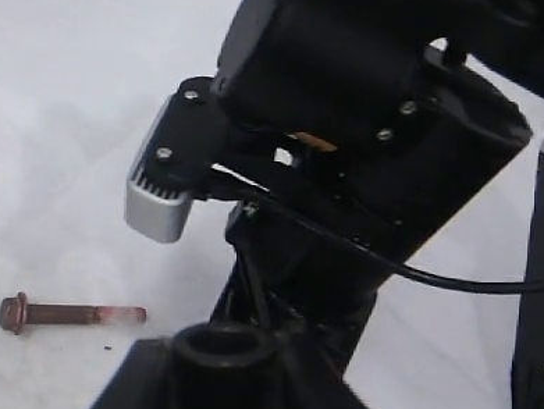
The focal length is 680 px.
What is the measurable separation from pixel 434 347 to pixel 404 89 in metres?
0.271

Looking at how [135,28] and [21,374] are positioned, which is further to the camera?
[135,28]

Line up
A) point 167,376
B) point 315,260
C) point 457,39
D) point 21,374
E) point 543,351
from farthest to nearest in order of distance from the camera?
point 543,351
point 21,374
point 315,260
point 457,39
point 167,376

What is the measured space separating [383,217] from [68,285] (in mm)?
184

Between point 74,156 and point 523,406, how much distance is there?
312 mm

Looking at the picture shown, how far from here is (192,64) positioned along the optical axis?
0.521 meters

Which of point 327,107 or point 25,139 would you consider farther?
point 25,139

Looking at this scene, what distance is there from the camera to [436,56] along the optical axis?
22.4 cm

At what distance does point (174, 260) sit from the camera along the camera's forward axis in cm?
39.0

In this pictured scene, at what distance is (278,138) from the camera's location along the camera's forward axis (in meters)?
0.240

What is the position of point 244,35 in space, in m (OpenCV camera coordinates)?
(-0.009, -0.054, 0.218)

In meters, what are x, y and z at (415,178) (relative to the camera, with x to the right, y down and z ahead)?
(0.046, -0.008, 0.226)

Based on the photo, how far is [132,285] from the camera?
366 millimetres

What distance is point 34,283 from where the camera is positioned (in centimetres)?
34.1

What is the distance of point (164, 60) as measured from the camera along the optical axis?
508 millimetres

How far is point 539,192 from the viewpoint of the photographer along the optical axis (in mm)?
615

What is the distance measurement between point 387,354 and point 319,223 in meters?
0.198

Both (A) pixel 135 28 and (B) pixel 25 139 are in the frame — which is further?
(A) pixel 135 28

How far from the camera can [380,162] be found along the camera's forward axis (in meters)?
0.227

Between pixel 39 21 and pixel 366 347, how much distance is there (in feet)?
1.025

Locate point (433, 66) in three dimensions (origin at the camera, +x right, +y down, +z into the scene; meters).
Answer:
(0.050, -0.043, 0.219)

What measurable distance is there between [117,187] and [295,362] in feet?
1.049

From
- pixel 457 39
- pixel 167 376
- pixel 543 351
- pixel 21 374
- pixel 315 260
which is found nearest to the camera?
pixel 167 376
